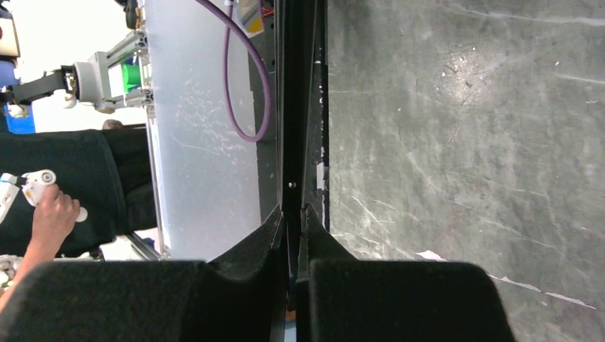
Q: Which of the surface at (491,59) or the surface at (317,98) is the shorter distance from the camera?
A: the surface at (491,59)
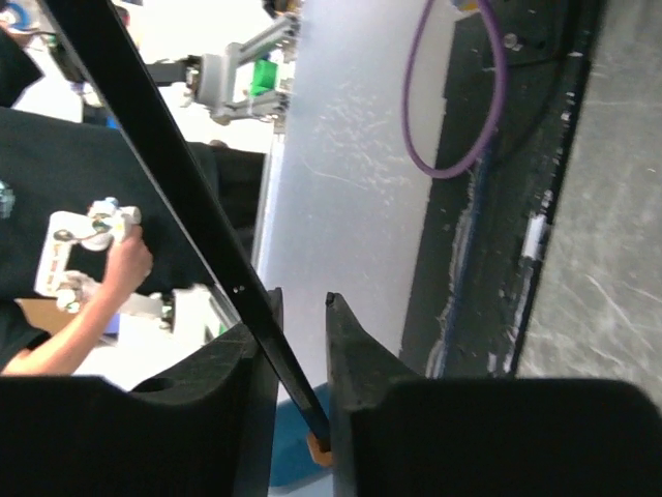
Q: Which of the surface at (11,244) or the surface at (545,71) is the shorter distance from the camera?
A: the surface at (545,71)
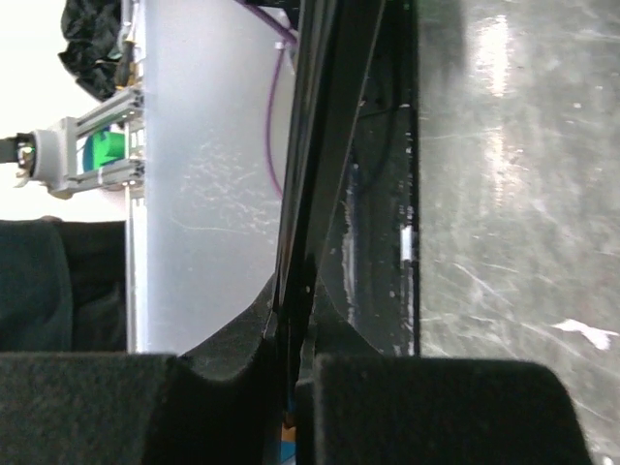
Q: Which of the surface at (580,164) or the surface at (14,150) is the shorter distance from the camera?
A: the surface at (580,164)
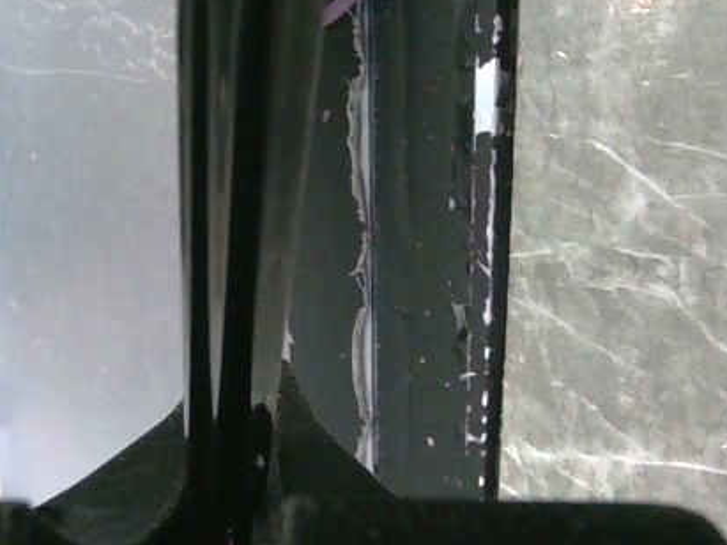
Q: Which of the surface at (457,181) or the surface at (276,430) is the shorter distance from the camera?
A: the surface at (276,430)
